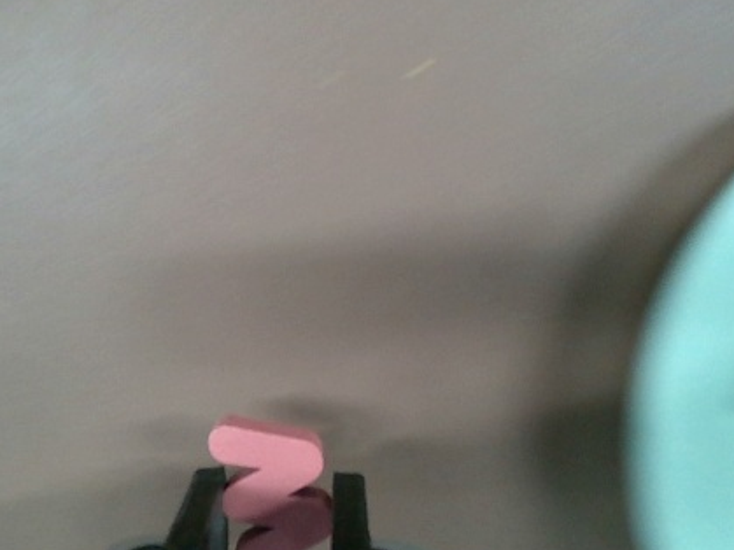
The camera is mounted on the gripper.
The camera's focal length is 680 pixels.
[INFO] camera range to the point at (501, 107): 18.1 cm
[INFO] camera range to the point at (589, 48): 18.2 cm
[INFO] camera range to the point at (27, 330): 17.3 cm
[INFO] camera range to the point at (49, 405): 17.6 cm
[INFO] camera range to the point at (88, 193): 17.1 cm
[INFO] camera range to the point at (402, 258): 18.3 cm
